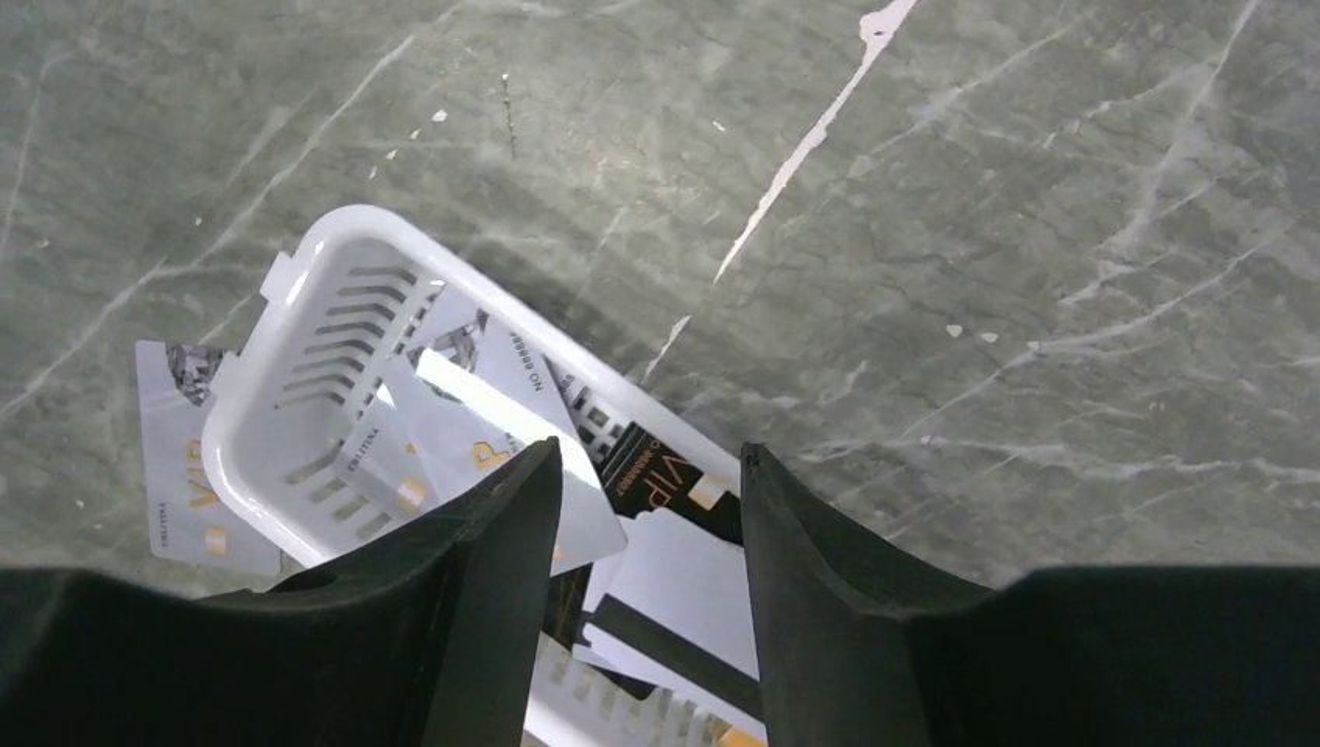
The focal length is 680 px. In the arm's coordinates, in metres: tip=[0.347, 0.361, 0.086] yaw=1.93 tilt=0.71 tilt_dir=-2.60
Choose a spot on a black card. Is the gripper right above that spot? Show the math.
Black card: pixel (654, 467)
Spot straight below the gripper: (670, 419)
Offset right in the image ≈ -0.009 m
Offset up in the image ≈ -0.022 m
Image right, in the arm's axes = (cos(yaw), sin(yaw)) = (cos(1.93), sin(1.93)) = (-0.352, 0.936)
Image up, in the arm's axes = (-sin(yaw), cos(yaw)) = (-0.936, -0.352)
Move = offset right * image right + offset up * image up = -0.009 * (-0.352, 0.936) + (-0.022) * (-0.936, -0.352) = (0.024, -0.001) m
Target = tip + move = (0.347, 0.361) + (0.024, -0.001) = (0.371, 0.360) m
Length of the move = sqrt(0.024^2 + (-0.001)^2) = 0.024 m
Lined up (within 0.02 m)? 0.024 >= 0.02, so no
